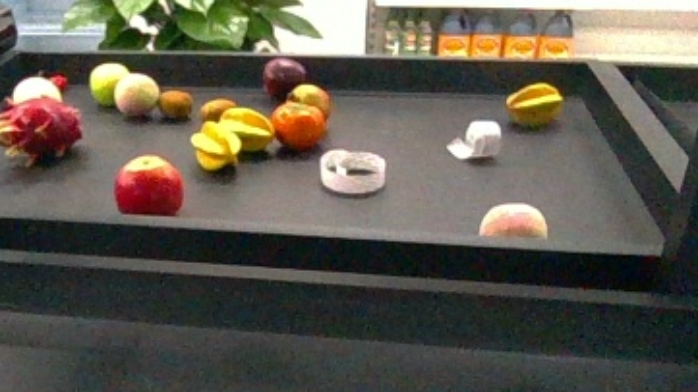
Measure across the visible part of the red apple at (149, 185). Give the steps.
Actual size ≈ 9.3 cm
Edges: (115, 185), (182, 185)
Size in pixels = 182 - 115 = 67 px
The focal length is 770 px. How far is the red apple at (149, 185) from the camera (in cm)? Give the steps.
Distance from the camera = focal length * actual size / size in pixels = 770 * 9.3 / 67 = 106.9 cm
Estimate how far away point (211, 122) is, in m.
1.275
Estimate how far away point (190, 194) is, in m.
1.152
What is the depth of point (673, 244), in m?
0.778
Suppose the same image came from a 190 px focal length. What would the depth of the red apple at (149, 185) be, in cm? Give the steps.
Distance from the camera = focal length * actual size / size in pixels = 190 * 9.3 / 67 = 26.4 cm
